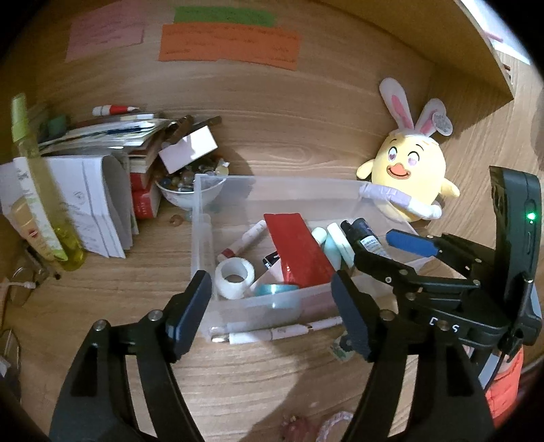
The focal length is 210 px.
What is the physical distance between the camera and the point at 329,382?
5.74 inches

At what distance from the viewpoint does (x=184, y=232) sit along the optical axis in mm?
262

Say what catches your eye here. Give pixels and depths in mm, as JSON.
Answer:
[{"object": "white pen", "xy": [272, 335], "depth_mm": 172}]

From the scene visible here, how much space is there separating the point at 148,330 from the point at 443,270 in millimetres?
429

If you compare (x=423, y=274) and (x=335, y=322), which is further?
(x=423, y=274)

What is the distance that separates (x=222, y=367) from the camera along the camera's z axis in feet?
0.482

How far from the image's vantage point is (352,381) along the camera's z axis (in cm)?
14.6

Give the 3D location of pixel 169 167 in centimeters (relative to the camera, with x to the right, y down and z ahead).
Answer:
(-13.2, -6.8, 23.9)

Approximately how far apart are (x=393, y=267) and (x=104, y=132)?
307mm

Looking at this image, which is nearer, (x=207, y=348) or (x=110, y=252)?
(x=207, y=348)

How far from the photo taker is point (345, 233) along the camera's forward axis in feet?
0.900

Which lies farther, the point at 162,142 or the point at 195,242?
the point at 162,142

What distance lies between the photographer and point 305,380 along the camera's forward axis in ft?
0.483

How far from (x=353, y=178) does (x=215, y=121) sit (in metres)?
0.318

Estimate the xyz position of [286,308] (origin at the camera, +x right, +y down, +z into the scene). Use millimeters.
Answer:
(11, 69, 153)

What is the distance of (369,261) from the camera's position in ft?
0.505

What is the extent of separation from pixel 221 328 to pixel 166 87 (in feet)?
1.037

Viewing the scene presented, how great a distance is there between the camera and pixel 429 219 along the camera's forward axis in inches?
11.08
